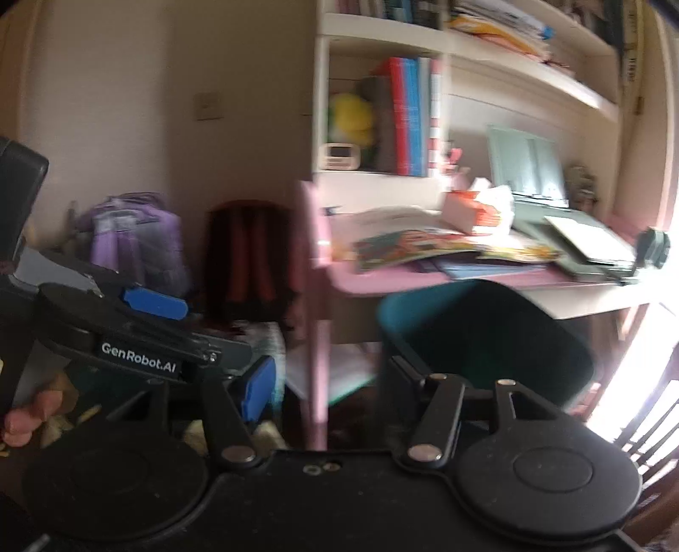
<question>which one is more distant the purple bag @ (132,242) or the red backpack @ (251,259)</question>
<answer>red backpack</answer>
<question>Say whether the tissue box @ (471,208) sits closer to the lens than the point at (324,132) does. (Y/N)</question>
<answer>Y.</answer>
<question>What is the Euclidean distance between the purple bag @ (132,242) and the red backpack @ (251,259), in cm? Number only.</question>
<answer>33.4</answer>
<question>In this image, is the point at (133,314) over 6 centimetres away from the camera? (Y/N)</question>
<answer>Y.</answer>
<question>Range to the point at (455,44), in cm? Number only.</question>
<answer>56.6</answer>
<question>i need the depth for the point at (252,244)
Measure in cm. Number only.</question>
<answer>85.4</answer>
